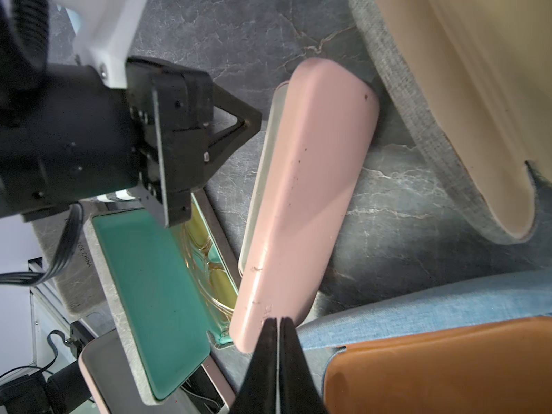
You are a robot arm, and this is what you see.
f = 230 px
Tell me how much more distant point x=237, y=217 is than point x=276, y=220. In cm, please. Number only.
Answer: 10.3
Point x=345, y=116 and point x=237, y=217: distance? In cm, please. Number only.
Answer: 13.8
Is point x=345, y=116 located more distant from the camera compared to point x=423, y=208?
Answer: No.
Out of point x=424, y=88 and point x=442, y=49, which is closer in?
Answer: point x=424, y=88
